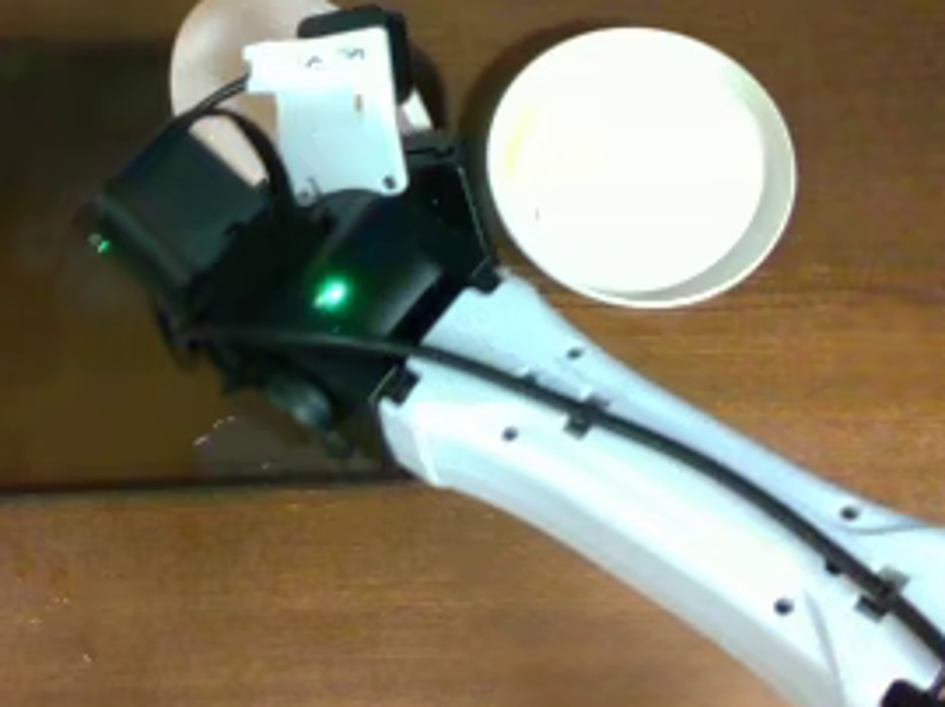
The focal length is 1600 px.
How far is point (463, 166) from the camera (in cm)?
65.9
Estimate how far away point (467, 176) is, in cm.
65.8
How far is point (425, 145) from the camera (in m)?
0.69
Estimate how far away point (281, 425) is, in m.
0.55
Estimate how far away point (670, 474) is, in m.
0.47
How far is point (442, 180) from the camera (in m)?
0.66
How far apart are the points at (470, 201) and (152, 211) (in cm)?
15.1
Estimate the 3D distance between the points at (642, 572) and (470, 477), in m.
0.06
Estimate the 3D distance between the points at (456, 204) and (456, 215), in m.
0.005
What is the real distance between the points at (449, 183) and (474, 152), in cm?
2.0
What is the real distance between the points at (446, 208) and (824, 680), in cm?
28.1
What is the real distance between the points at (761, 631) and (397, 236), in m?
0.17
